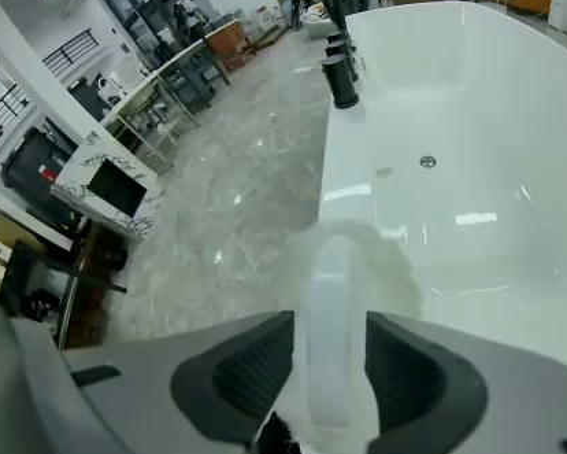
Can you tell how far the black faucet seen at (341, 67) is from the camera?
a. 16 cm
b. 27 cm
b. 27 cm
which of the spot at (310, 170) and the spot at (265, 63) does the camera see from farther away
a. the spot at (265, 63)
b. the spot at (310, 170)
a. the spot at (265, 63)
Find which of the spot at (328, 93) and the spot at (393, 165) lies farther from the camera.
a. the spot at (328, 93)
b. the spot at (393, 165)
a. the spot at (328, 93)
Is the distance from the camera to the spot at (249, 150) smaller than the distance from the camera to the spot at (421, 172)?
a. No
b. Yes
a. No
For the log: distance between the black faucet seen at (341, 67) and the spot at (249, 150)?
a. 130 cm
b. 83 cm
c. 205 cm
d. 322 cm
a. 130 cm
